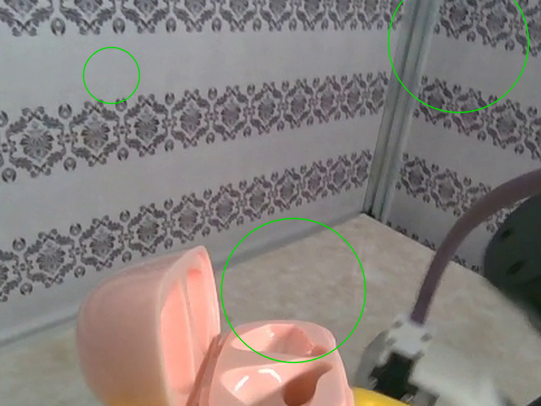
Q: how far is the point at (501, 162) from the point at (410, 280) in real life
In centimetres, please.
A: 23.1
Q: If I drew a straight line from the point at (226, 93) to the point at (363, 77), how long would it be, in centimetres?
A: 26.6
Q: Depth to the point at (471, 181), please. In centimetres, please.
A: 80.9
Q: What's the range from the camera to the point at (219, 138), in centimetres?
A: 65.2
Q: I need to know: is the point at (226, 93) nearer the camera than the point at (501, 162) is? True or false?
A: true
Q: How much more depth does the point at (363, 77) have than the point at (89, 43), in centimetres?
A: 30.2
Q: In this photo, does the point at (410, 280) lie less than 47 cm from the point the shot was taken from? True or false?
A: false
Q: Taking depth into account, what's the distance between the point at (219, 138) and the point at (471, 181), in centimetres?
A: 41.7
